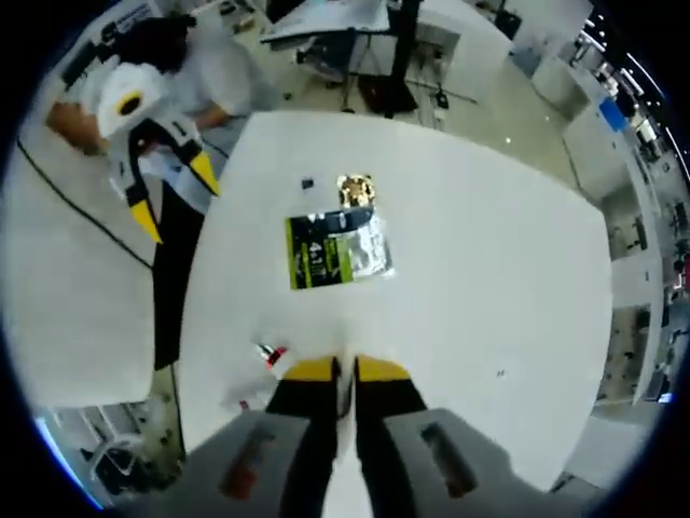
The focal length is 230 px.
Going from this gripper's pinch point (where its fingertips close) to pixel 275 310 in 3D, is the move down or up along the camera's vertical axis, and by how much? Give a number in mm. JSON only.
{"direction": "down", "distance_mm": 28}

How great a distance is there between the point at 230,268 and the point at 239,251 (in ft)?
0.106

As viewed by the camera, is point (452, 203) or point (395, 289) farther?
point (452, 203)

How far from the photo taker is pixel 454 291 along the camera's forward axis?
13.31 inches

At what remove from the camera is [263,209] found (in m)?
0.366

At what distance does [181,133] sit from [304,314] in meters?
0.294

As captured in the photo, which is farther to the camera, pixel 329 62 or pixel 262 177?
pixel 329 62

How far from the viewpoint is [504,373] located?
0.991ft

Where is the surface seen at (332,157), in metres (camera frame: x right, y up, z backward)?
(-0.026, 0.184, -0.391)

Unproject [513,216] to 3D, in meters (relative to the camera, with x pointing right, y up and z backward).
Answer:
(0.346, 0.082, -0.371)

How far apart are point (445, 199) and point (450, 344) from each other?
254 millimetres

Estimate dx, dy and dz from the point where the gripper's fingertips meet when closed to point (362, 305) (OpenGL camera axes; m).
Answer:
(0.013, -0.019, -0.206)

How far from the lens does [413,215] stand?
366 mm

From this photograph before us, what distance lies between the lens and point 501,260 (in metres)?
0.350

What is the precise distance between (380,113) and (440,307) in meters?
1.396

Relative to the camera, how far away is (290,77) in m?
1.401

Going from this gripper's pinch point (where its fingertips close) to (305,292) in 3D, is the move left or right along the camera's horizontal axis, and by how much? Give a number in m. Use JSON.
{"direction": "left", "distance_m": 0.074}

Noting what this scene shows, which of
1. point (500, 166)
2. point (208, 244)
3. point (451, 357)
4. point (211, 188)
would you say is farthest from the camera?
point (500, 166)

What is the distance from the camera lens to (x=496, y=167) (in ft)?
1.300

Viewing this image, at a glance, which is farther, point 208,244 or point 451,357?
point 208,244

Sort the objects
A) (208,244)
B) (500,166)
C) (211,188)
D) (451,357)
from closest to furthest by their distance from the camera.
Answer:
(211,188), (451,357), (208,244), (500,166)

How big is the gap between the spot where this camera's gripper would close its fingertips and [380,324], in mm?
209

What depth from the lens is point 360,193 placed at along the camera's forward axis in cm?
37.2

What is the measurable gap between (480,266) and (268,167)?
1.393 feet

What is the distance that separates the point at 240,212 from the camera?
0.365 metres

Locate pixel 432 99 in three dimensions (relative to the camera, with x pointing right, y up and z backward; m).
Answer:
(0.667, 1.213, -1.353)

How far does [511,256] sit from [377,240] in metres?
0.270
